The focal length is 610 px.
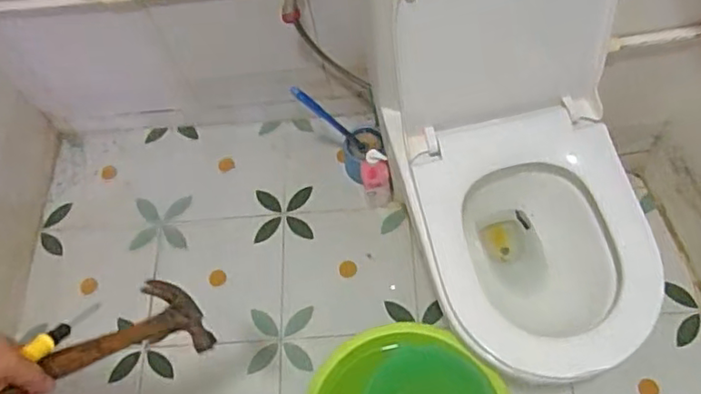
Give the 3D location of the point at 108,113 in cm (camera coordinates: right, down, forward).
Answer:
(-58.2, -20.3, 150.0)

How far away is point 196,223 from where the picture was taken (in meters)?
1.447

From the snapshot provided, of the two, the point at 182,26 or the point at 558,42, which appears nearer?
the point at 558,42

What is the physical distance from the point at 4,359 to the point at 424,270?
36.51 inches

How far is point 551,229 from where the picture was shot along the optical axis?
1.133m

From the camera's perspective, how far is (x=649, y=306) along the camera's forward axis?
0.925 metres

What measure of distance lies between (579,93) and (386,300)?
23.62 inches

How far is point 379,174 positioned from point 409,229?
15.4 centimetres

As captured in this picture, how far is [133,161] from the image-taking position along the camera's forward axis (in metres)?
1.530

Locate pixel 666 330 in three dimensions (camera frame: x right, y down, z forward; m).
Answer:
(0.643, 0.272, 1.232)

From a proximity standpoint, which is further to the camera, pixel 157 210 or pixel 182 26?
pixel 157 210

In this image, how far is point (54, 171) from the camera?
5.220 ft

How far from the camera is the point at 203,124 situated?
155.8 cm

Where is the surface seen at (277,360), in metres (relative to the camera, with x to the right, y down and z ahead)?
(-0.153, 0.343, 1.309)

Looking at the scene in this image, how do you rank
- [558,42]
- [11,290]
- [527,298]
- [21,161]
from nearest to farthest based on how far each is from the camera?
[558,42] → [527,298] → [11,290] → [21,161]

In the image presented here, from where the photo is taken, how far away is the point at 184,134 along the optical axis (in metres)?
1.530

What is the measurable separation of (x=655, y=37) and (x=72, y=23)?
1.101 meters

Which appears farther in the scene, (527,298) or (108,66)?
(108,66)

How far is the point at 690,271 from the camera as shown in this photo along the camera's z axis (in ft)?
4.196

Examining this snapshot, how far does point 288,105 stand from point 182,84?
25.0cm

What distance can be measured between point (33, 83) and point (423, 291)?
3.206 ft

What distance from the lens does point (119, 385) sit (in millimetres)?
1302

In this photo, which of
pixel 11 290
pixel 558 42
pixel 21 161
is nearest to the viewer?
pixel 558 42
